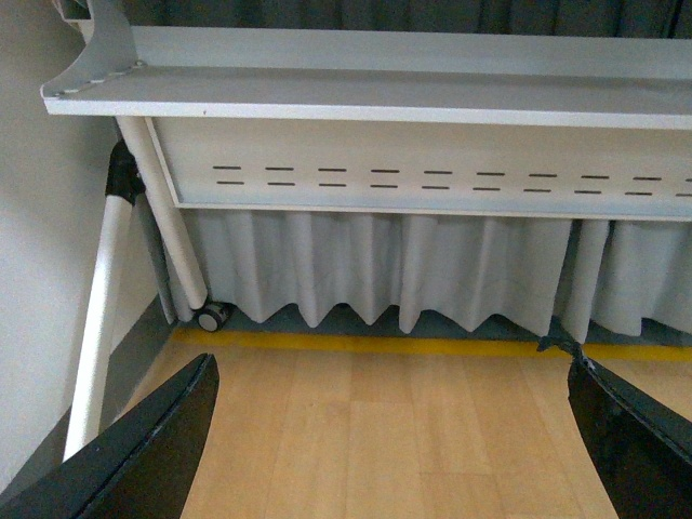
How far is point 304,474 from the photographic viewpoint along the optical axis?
2.260 ft

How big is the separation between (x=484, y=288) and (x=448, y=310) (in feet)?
0.308

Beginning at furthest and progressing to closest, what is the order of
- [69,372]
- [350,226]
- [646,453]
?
[350,226], [69,372], [646,453]

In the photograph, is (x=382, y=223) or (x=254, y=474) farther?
(x=382, y=223)

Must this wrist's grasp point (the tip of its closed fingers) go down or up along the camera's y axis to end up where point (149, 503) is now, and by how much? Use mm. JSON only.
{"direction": "down", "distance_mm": 20}

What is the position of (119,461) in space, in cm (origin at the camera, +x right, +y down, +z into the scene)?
(-3.5, 3.0, 6.6)

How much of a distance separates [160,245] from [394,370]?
0.548 metres

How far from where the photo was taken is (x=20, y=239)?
0.610 metres

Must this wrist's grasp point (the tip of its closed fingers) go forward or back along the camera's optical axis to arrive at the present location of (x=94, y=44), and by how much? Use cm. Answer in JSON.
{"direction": "forward", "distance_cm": 44.5}

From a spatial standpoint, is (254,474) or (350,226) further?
(350,226)

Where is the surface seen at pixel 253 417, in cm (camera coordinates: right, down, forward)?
(-16.6, 27.4, 77.4)

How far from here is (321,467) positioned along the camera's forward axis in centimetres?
69.9

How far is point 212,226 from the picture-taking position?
0.847m

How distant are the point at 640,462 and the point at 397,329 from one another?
0.895m

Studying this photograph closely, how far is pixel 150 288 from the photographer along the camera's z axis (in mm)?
917

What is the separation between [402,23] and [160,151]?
45.1 cm

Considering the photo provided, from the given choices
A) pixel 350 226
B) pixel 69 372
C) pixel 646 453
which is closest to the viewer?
pixel 646 453

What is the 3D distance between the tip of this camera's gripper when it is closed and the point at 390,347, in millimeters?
835

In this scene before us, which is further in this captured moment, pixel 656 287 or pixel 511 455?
pixel 656 287

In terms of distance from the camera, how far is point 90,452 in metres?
0.066

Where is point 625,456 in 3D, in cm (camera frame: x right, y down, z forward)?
(5.3, 3.6, 8.0)

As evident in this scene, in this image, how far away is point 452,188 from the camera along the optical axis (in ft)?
2.430

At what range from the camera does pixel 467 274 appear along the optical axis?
34.34 inches

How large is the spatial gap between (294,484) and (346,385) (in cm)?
21.5

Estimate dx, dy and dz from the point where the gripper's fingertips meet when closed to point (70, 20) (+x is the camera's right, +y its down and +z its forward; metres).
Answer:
(-0.349, -0.325, 0.427)

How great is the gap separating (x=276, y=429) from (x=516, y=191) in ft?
1.927

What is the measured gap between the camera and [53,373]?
24.32 inches
